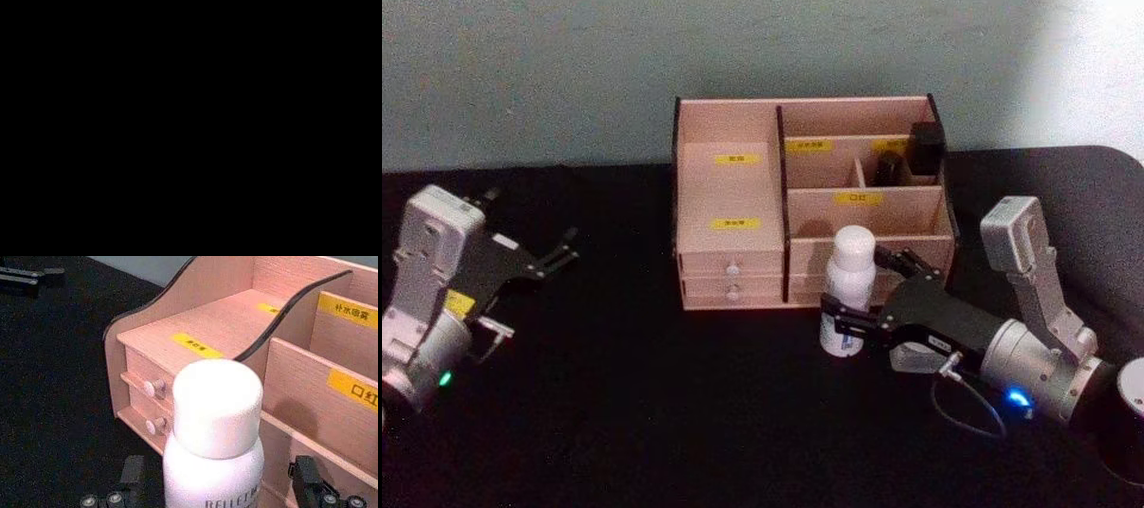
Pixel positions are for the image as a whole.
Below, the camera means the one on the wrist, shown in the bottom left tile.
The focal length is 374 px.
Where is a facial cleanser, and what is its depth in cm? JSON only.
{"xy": [213, 473], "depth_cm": 14.2}
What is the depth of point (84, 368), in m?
0.410
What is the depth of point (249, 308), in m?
0.360
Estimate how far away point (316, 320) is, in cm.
29.9
